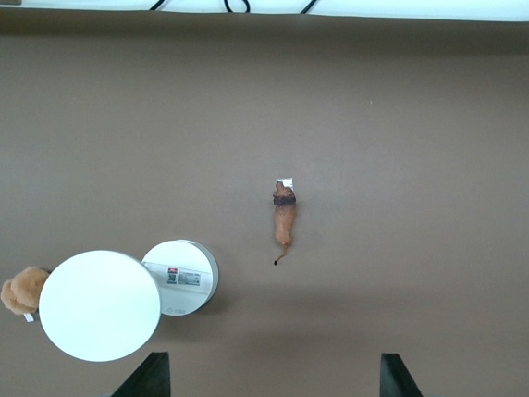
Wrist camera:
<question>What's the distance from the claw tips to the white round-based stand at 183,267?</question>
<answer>0.423 metres</answer>
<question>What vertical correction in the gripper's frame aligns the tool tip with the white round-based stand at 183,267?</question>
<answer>down by 0.036 metres</answer>
